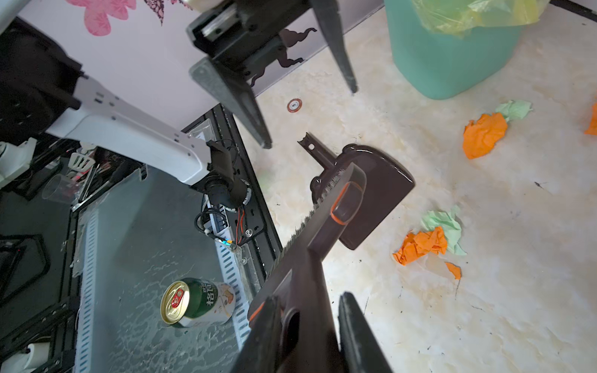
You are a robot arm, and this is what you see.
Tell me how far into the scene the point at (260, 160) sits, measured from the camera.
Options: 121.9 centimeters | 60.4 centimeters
60.4 centimeters
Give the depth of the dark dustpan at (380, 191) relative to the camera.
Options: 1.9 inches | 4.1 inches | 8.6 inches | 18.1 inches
18.1 inches
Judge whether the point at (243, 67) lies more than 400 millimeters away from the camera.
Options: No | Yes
No
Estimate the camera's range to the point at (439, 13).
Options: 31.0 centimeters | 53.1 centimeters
31.0 centimeters
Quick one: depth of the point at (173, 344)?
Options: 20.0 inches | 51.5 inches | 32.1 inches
20.0 inches
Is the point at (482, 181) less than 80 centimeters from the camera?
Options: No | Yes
Yes
